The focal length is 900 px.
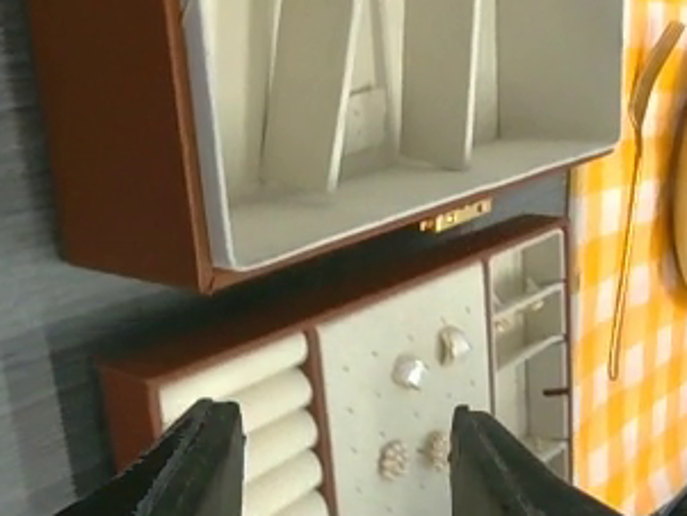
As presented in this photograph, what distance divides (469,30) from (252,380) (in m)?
0.14

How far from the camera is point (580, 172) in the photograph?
47.4 cm

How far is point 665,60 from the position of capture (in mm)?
541

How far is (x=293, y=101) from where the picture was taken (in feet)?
0.93

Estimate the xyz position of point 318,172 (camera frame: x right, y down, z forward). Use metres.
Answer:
(-0.008, -0.026, 0.278)

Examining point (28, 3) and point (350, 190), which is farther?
point (350, 190)

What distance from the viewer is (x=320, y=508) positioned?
11.24 inches

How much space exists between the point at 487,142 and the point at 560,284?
0.07 m

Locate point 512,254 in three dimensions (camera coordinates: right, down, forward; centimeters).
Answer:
(6.7, -0.1, 35.4)

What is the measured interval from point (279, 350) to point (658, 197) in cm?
37.6

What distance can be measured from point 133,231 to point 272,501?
98 millimetres

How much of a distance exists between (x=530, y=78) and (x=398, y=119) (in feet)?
0.27

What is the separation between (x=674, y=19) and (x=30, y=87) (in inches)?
17.03

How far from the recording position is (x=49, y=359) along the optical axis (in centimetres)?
24.9

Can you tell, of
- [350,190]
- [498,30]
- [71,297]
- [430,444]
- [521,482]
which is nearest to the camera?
[521,482]

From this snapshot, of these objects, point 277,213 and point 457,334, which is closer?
point 277,213

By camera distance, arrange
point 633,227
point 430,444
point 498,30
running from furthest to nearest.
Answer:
1. point 633,227
2. point 498,30
3. point 430,444

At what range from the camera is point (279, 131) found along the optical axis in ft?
0.94

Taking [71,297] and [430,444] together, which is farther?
[430,444]

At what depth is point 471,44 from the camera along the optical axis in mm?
310

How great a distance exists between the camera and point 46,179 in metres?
0.24

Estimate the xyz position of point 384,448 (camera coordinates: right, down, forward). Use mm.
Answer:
(14, 65, 304)

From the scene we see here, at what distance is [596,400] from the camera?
1.729 feet
